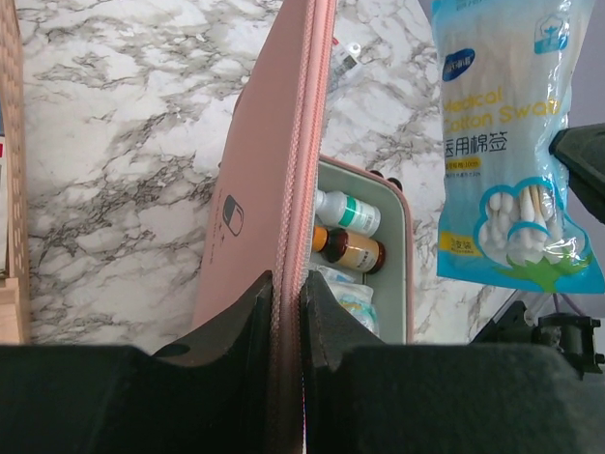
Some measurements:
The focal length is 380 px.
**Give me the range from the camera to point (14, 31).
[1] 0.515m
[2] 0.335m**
[2]

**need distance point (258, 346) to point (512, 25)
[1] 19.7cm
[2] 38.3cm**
[1]

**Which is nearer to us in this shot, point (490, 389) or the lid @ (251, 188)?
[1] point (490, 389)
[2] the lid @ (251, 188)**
[1]

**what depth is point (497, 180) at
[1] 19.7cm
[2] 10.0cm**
[1]

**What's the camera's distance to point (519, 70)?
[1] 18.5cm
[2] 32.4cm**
[1]

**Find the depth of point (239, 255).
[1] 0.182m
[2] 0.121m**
[1]

